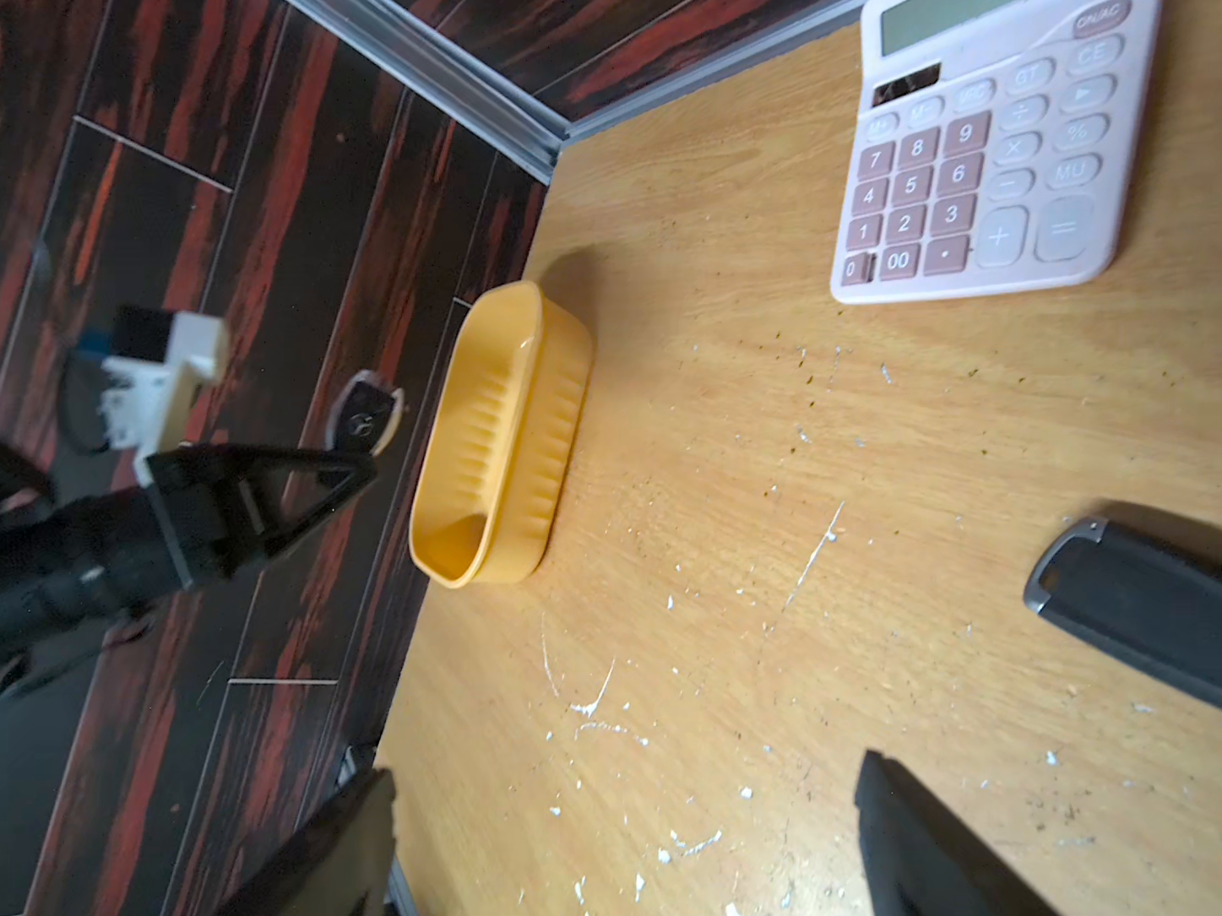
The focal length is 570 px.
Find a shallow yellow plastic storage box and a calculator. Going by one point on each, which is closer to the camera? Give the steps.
Shallow yellow plastic storage box: pixel (469, 449), depth ~ 56.5 cm
Calculator: pixel (1004, 59), depth ~ 25.0 cm
Comparison: 25.0 < 56.5
Closer: calculator
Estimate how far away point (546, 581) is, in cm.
46.4
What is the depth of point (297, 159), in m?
0.56
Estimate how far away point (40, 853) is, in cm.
54.7
